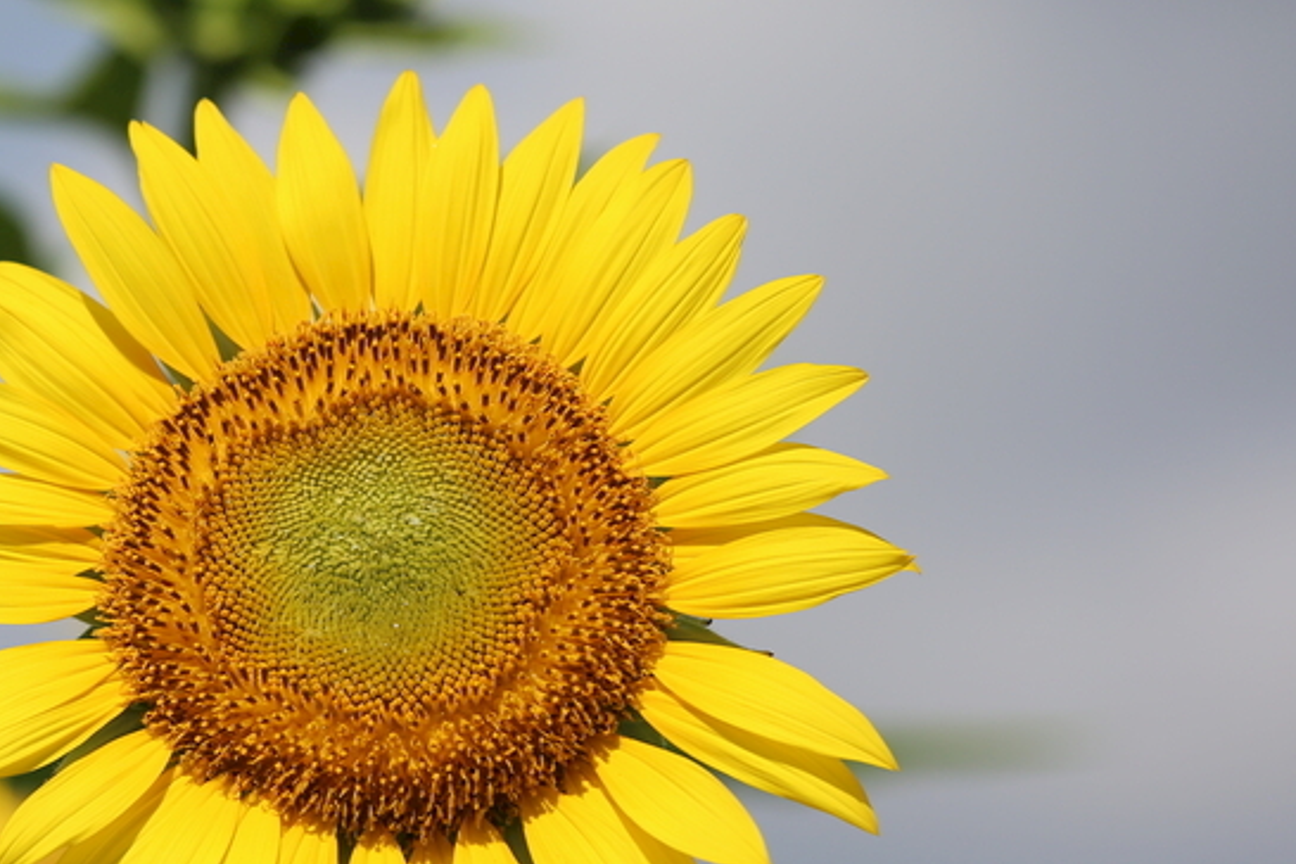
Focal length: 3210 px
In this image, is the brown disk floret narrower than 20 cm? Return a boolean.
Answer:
True
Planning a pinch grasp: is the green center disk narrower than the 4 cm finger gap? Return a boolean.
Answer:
False
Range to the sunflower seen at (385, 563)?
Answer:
52.7 cm.
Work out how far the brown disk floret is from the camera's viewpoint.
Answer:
52.6 cm.
